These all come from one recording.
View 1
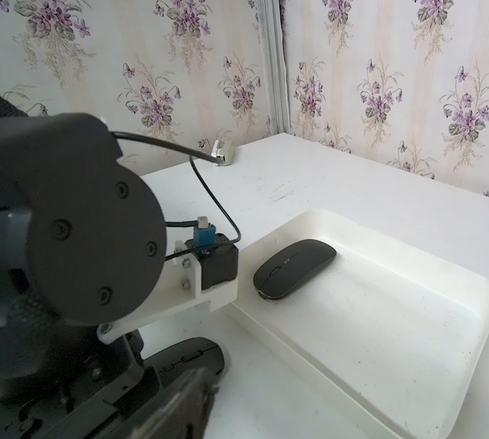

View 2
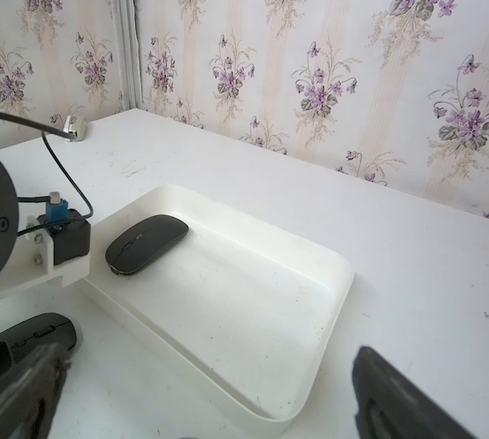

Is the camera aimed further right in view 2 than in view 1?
Yes
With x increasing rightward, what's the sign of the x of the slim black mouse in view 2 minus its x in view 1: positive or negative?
Negative
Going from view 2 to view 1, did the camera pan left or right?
Left
